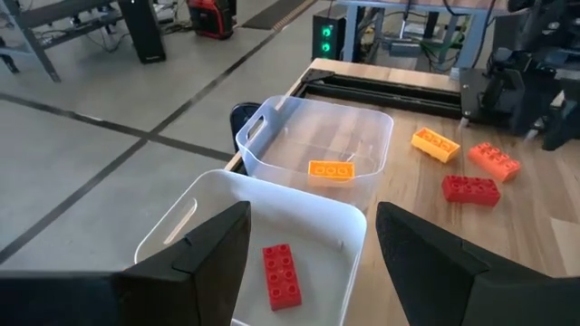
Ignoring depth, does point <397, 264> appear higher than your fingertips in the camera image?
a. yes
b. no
b
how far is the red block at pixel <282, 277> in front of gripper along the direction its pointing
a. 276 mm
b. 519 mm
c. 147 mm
c
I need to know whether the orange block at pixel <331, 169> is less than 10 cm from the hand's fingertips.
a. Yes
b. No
b
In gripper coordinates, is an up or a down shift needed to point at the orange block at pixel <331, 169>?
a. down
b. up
a
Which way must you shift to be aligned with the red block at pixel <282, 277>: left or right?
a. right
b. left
b
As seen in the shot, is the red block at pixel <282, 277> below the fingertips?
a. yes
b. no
a
